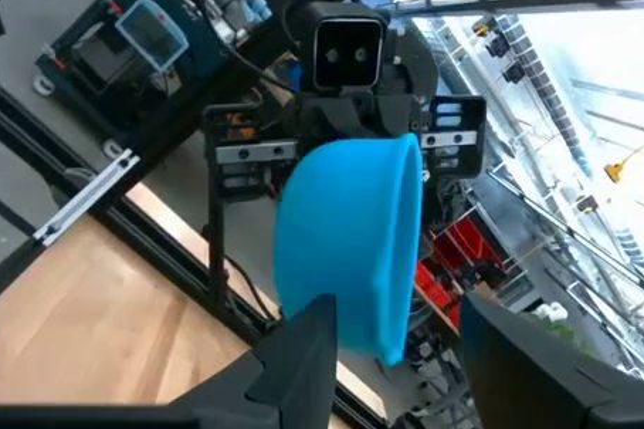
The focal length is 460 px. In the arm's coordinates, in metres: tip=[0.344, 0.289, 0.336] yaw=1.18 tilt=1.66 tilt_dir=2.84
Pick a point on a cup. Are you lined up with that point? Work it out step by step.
Cup: at (343, 237)
Going straight down, the gripper lands: below the picture
Offset right in the picture ≈ -0.020 m
Offset up in the picture ≈ 0.010 m
Picture right, in the arm's axes = (cos(yaw), sin(yaw)) = (cos(1.18), sin(1.18)) = (0.381, 0.925)
Picture up, in the arm's axes = (-sin(yaw), cos(yaw)) = (-0.925, 0.381)
Move = offset right × picture right + offset up × picture up = -0.020 × (0.381, 0.925) + 0.010 × (-0.925, 0.381) = (-0.017, -0.015) m
Goal = tip + move = (0.344, 0.289) + (-0.017, -0.015) = (0.327, 0.274) m
Length of the move = √((-0.017)² + (-0.015)²) = 0.023 m
Lined up (within 0.02 m)? 0.023 ≥ 0.02, so no
